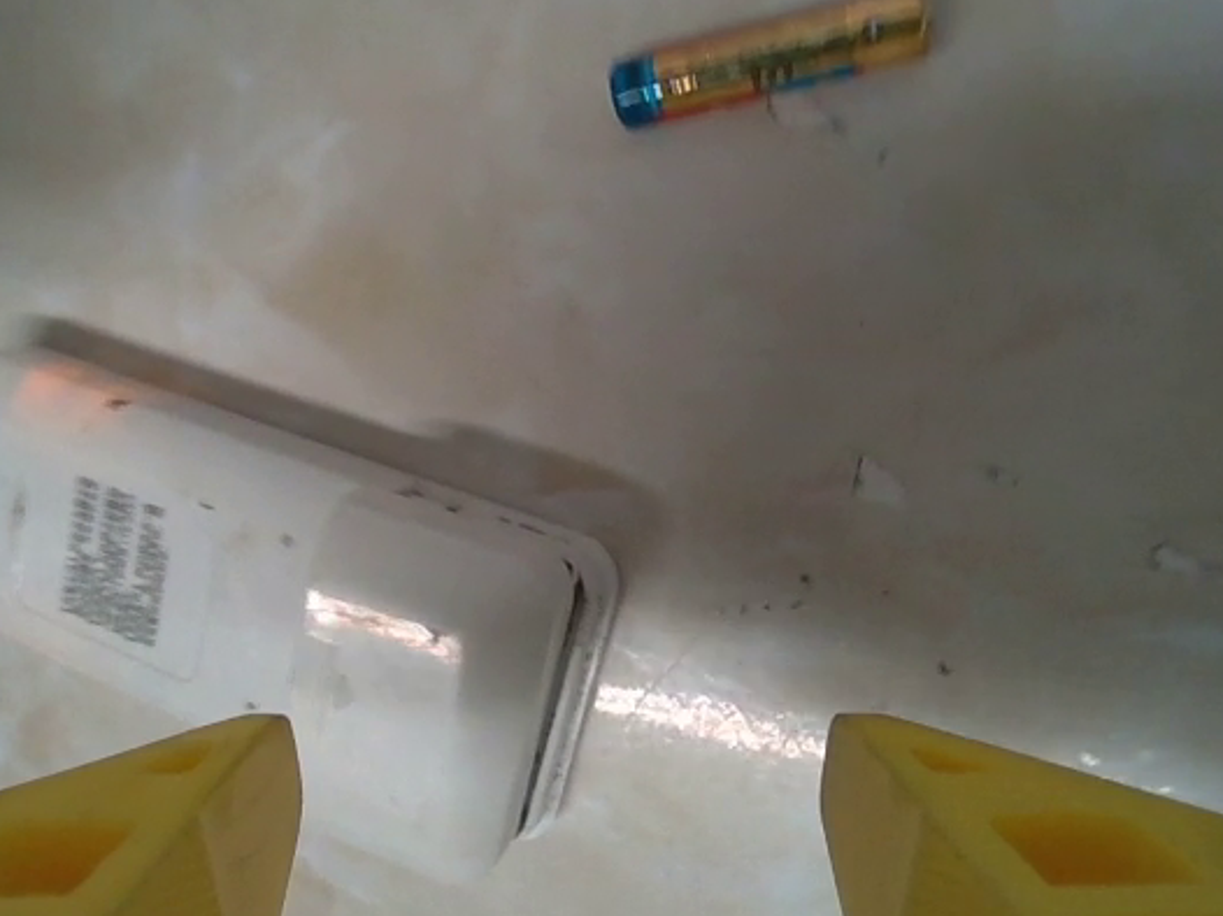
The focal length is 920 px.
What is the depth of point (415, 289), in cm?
15.3
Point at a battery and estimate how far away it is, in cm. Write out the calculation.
Pixel: (873, 31)
Edge pixels: (611, 97), (929, 15)
Size in pixels = √((929 − 611)² + (97 − 15)²) = 328 px
Real size ≈ 4.2 cm
Depth = focal length × real size ÷ size in pixels = 920 × 4.2 ÷ 328 = 11.8 cm
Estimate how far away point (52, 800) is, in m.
0.072
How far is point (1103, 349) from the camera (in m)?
0.119
